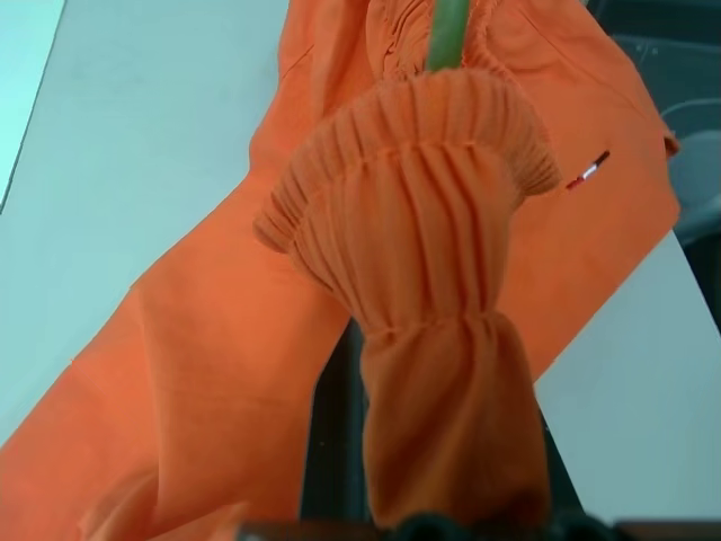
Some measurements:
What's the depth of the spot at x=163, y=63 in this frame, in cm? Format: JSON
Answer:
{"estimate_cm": 32.3}
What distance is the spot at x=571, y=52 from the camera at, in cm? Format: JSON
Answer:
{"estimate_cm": 21.5}
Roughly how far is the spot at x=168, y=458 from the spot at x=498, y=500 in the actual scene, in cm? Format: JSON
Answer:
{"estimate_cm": 12.4}
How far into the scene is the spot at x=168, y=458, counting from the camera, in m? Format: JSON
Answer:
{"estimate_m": 0.151}
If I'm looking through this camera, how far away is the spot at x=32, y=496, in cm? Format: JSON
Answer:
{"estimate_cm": 15.9}
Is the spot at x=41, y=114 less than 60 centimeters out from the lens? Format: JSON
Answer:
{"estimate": true}
